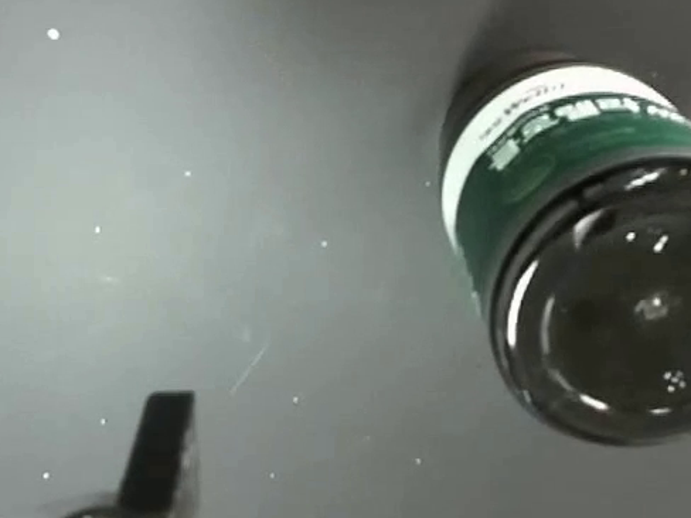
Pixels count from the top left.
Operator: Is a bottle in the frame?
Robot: yep
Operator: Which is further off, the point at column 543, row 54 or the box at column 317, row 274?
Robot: not in view
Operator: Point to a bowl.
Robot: not found
